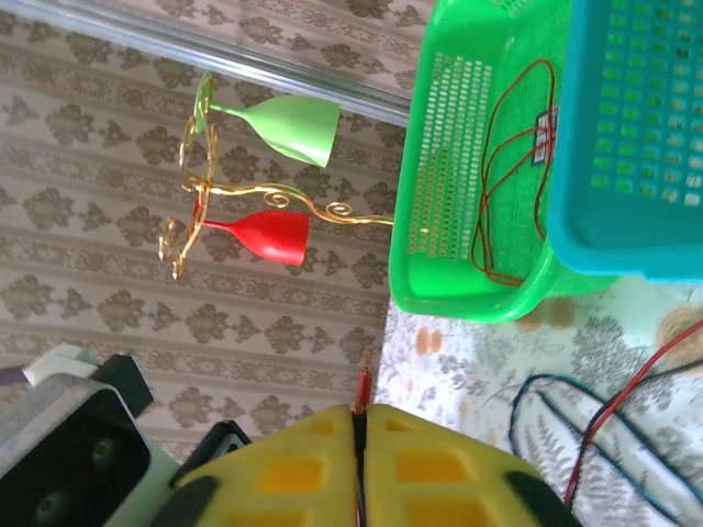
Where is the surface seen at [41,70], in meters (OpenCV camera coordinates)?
(-0.501, -0.308, 0.678)

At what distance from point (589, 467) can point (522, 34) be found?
0.440 metres

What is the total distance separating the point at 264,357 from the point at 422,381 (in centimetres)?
30.7

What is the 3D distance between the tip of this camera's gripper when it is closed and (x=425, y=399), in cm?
48.8

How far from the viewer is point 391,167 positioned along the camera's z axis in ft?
2.765

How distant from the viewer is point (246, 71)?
0.750m

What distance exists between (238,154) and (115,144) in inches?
7.79

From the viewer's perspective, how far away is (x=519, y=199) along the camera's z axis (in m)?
0.434

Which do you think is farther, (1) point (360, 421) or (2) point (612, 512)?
(2) point (612, 512)

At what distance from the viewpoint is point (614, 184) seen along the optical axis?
23.2 cm

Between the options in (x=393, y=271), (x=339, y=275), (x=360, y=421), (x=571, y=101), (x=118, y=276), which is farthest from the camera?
(x=339, y=275)

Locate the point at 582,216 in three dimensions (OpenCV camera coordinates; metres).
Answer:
(0.122, -0.025, 0.228)

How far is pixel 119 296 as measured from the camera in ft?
2.264

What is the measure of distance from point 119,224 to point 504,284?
1.990 ft

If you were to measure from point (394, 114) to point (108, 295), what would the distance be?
60.0cm

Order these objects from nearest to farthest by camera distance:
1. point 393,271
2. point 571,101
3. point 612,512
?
point 571,101, point 612,512, point 393,271

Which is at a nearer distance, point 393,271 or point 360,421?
point 360,421

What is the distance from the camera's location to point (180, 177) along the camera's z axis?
2.395 ft

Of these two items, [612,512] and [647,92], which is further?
[612,512]

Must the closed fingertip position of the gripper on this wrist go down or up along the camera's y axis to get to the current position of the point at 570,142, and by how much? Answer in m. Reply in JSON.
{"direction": "up", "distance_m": 0.102}

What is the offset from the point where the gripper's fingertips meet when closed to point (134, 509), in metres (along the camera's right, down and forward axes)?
(-0.083, 0.056, 0.064)

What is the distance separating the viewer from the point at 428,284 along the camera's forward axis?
1.522 feet

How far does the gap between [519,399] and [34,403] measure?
0.364m

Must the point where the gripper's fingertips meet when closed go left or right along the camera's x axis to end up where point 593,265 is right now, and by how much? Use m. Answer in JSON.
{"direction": "right", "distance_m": 0.113}

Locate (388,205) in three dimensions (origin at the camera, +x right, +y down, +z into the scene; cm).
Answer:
(6.5, -11.1, 83.6)

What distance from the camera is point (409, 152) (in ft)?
1.623

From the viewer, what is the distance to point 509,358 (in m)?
0.412
